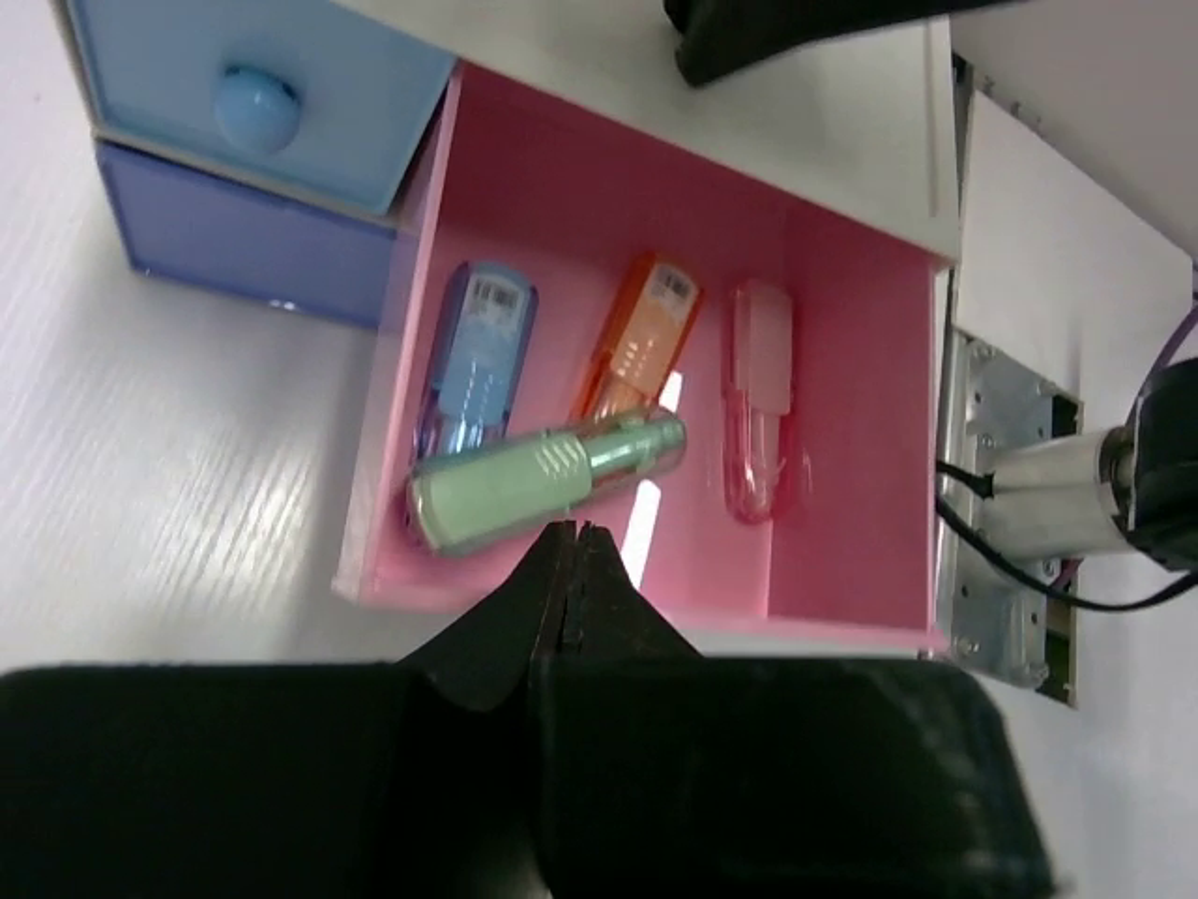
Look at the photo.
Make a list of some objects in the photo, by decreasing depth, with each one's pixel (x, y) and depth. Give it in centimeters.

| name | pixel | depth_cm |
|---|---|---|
| pink plastic bottle | [759, 336] | 25.8 |
| orange plastic bottle | [652, 313] | 23.7 |
| pink drawer | [553, 190] | 23.1 |
| blue drawer | [176, 221] | 22.3 |
| blue plastic bottle | [489, 309] | 21.3 |
| blue drawer | [321, 98] | 17.0 |

